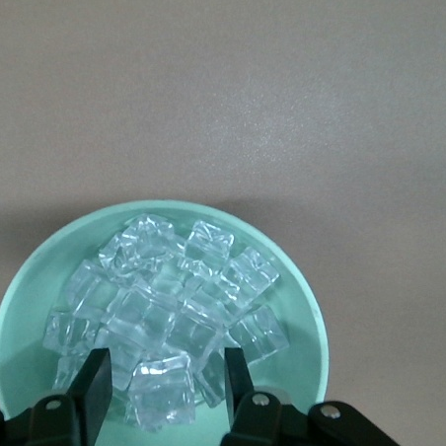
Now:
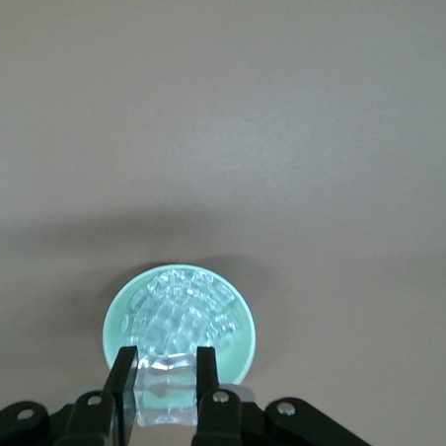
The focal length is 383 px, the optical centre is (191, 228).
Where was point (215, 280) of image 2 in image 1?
[235, 243]
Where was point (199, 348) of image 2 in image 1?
on the gripper
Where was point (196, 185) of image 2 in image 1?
[198, 58]
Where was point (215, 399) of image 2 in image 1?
on the gripper
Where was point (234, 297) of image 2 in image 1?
[279, 276]
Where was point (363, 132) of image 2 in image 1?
out of view
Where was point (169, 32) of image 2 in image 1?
out of view
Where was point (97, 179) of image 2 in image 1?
[3, 47]
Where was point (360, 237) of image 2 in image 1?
out of view
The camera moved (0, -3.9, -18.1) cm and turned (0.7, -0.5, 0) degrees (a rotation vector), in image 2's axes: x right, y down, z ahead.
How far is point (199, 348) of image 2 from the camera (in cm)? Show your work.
In image 1: it moves with the camera, so can't triangulate
Depth by eye: about 15.4 cm
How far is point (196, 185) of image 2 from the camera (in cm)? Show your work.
In image 1: (198, 58)
Lens distortion: small
Corrected for the turn = (198, 58) rotated by (-0.7, 0.5, 0) degrees = (201, 64)
Shift in y = 64 - 185 = -121 px
Pixels from centre = 64 - 228 = -164 px
Depth = (focal length * move down - pixels from centre * move ahead) / shift = (383 * (-3.9) - (-164) * (-18.1)) / (-121) = (-1493.7 - 2968.4) / (-121) = -4462.1 / (-121) = 36.9 cm
